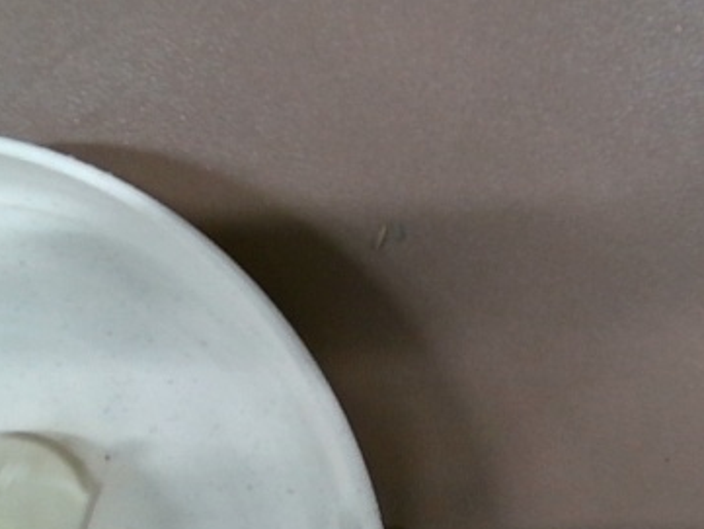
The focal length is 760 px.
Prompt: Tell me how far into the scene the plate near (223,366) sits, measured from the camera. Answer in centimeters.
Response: Around 15.7 centimeters

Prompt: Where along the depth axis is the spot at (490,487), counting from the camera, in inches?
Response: Around 6.2 inches

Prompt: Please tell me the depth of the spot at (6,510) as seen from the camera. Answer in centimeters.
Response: Around 16.4 centimeters

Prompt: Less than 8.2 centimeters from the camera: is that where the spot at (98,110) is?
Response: No

